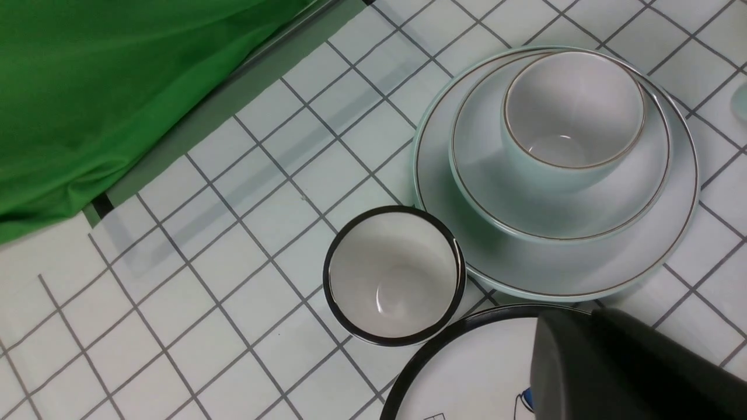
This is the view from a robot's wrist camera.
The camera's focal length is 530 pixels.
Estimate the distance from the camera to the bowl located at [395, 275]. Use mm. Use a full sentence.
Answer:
The distance between the lens and the bowl located at [395, 275] is 342 mm.
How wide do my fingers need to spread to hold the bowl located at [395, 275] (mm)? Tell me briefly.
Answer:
The bowl located at [395, 275] is roughly 75 mm across.
